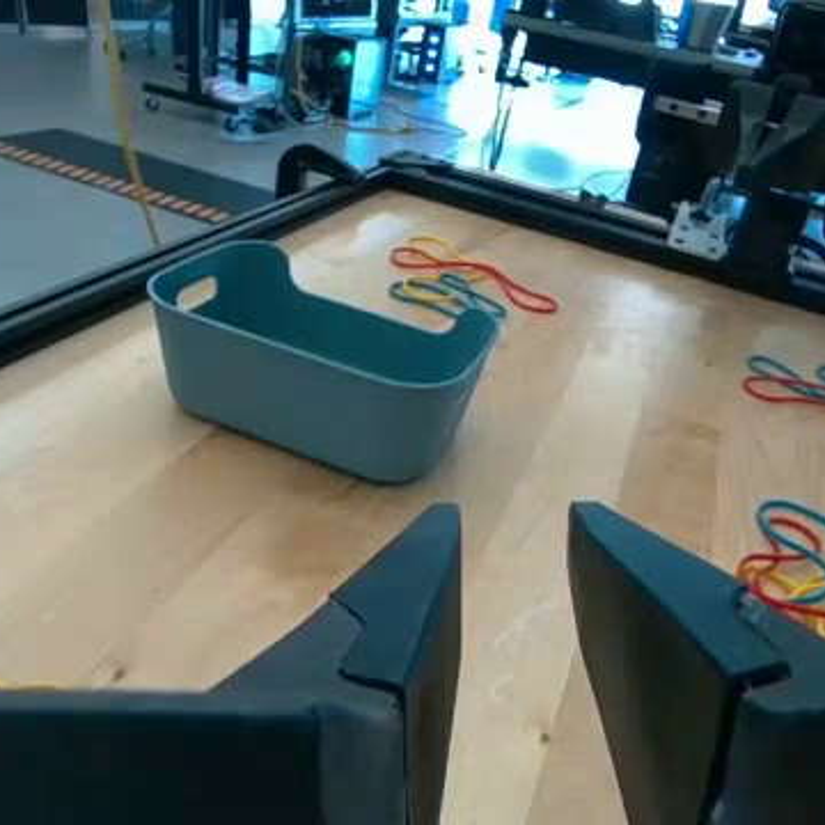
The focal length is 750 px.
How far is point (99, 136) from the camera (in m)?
3.669
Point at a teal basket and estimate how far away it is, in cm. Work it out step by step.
Position in the image: (319, 376)
Edges: (157, 310), (463, 407)
Apparent span = √((463 - 157)² + (407 - 310)²) = 321 px
Real span ≈ 13.9 cm
Distance from the camera = focal length × real span / apparent span = 750 × 13.9 / 321 = 32.5 cm
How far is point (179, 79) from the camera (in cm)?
469.4
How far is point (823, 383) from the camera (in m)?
0.526
